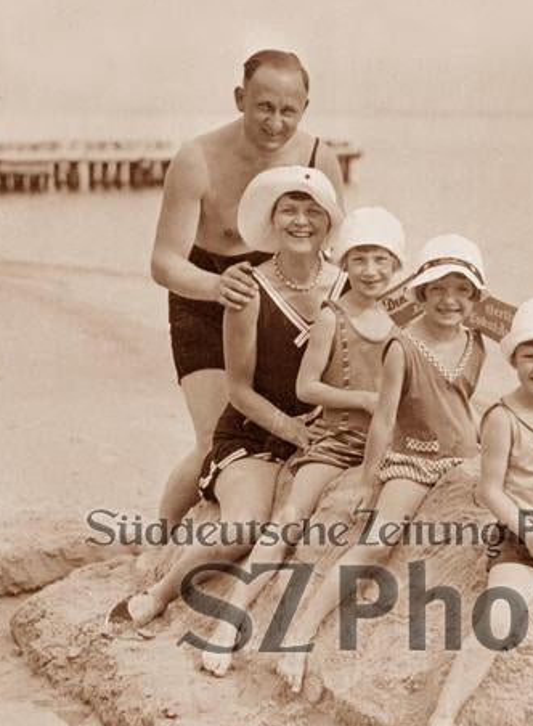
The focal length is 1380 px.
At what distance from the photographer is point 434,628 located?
12.0 feet

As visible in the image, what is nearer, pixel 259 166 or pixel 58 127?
pixel 259 166

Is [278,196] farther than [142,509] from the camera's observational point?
No

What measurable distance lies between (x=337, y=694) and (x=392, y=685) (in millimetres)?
158

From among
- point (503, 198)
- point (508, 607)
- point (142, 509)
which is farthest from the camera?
point (503, 198)

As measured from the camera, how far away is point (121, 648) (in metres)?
4.33

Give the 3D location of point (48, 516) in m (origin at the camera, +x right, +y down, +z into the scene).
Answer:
(-0.92, 0.65, 5.91)

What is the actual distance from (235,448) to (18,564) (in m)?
1.49

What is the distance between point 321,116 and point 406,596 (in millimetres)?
44878

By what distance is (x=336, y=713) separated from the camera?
12.1 feet

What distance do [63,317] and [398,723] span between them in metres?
8.86

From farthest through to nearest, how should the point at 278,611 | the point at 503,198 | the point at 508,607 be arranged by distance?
the point at 503,198
the point at 278,611
the point at 508,607

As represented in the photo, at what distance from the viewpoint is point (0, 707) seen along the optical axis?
171 inches

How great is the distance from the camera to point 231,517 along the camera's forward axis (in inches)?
165

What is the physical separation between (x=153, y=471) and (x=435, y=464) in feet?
10.4

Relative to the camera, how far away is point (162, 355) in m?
10.3

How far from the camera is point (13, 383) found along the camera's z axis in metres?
8.99

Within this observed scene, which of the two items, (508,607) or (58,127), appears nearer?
(508,607)

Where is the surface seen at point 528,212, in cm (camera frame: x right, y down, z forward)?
(433, -248, 2262)

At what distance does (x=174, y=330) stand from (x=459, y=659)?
1710 mm

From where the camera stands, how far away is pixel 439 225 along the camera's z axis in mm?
21259

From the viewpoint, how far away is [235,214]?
4.48 meters

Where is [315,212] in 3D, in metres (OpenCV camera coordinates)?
(0.14, -0.44, 4.08)
